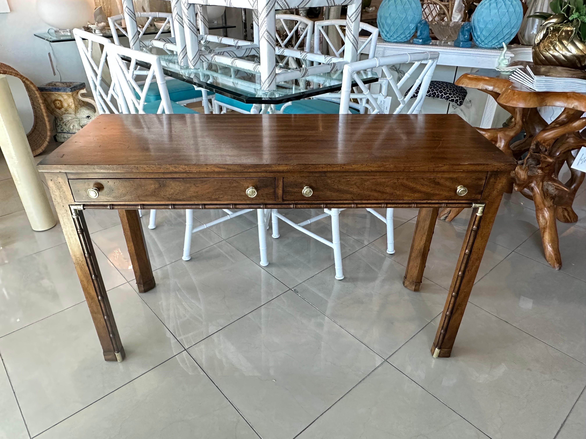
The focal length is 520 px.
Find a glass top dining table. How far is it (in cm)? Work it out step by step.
Location: (251, 81)
Endpoints: (137, 63), (374, 81)
Span in pixels = √((374 − 137)² + (81 − 63)²) = 238 px
True span ≈ 105.0 cm
Depth = focal length × true span / span in pixels = 520 × 105.0 / 238 = 229.4 cm
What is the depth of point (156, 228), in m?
2.864
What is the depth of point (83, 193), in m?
1.646
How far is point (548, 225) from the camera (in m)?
2.603
